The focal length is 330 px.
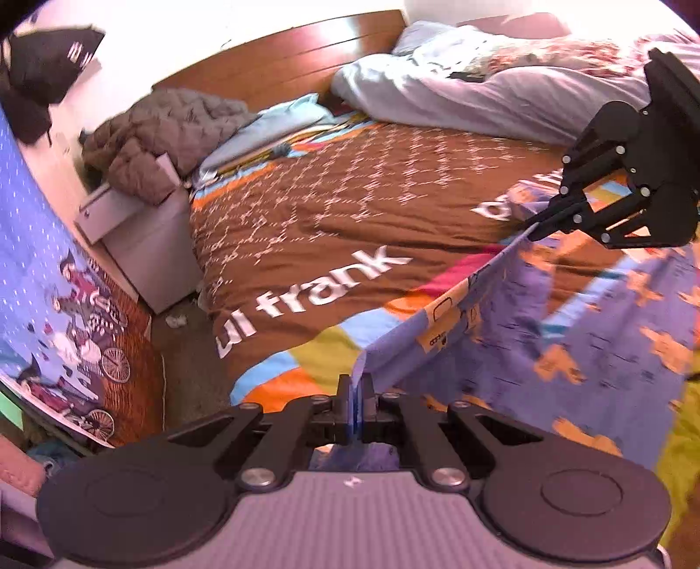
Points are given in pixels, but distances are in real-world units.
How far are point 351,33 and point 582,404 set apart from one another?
1.918 meters

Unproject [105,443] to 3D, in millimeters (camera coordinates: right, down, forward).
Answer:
(-535, 302, 495)

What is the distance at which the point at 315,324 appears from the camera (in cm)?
38.3

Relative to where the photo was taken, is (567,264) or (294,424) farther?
(567,264)

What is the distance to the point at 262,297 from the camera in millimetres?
438

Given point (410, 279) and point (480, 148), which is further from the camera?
point (480, 148)

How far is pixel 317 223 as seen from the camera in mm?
585

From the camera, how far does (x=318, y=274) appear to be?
1.506 feet

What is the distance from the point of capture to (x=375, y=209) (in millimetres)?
585

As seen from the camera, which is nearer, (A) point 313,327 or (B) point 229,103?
(A) point 313,327

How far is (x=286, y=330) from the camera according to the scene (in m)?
0.381

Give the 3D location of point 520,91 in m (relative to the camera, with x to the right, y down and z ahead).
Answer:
(0.429, -0.547, 0.620)

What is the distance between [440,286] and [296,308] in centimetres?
18.4

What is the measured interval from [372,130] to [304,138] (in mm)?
303

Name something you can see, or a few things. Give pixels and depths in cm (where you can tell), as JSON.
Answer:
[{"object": "pants", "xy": [590, 315], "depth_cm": 27.7}, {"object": "grey bedside cabinet", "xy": [145, 244], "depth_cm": 107.8}, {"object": "brown bedspread", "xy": [332, 218], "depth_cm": 58.2}, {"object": "light blue duvet", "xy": [481, 96], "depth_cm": 72.2}, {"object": "wooden headboard", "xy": [280, 65], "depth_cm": 127.1}, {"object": "bicycle-print panel", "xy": [57, 298]}]

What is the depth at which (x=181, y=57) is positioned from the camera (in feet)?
3.582

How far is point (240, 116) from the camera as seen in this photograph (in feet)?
3.939

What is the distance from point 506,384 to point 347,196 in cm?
52.0
